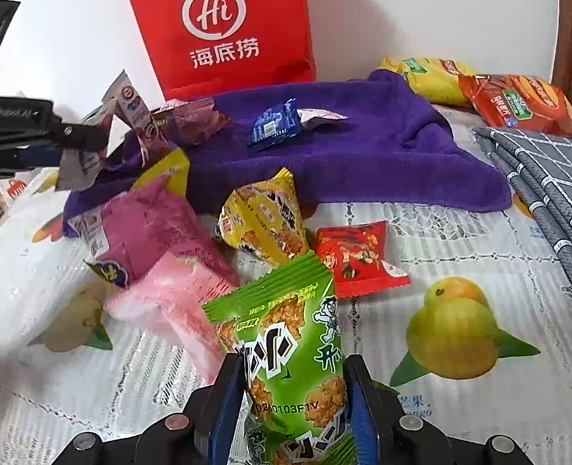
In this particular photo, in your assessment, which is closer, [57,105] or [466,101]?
[466,101]

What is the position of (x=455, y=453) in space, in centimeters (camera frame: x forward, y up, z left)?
(5.8, -5.6, -4.5)

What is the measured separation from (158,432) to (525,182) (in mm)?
291

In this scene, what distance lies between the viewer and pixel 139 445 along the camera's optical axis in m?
0.058

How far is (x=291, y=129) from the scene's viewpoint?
29.0 cm

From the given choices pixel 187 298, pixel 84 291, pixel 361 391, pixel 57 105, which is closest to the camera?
pixel 361 391

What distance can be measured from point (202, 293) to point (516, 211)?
9.23 inches

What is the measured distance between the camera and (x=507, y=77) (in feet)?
0.990

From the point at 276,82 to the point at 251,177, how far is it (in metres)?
0.257

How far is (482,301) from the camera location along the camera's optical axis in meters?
0.149

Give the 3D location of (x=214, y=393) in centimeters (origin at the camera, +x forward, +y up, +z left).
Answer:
(8.3, -4.7, 2.2)

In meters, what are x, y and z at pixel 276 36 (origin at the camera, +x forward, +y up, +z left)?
(0.358, 0.262, 0.013)

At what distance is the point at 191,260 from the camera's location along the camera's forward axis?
16.5cm

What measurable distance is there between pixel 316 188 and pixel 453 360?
145 millimetres

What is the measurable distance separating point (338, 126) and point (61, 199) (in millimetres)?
350

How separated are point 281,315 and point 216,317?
27mm

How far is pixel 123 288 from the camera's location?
0.551 feet

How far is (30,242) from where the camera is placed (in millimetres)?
276

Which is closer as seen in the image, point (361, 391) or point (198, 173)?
point (361, 391)

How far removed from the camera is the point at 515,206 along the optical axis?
204 mm

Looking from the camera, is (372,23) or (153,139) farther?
(372,23)

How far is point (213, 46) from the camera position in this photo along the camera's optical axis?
36.9 cm

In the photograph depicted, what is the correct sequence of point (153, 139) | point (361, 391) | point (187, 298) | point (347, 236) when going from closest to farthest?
point (361, 391), point (187, 298), point (347, 236), point (153, 139)
